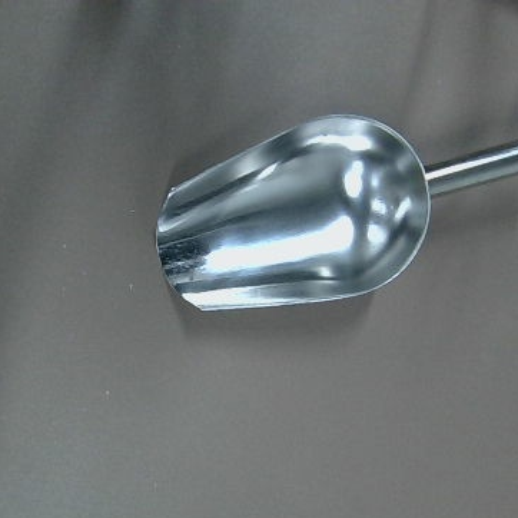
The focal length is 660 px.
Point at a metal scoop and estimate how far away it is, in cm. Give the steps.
Location: (315, 215)
Endpoints: (348, 116), (400, 271)
Apparent size = √((400 − 348)² + (271 − 116)²) = 163 px
Physical size ≈ 8.8 cm
Distance = focal length × physical size / apparent size = 660 × 8.8 / 163 = 35.6 cm
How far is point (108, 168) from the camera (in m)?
0.377
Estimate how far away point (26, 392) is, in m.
0.376
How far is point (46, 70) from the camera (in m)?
0.370
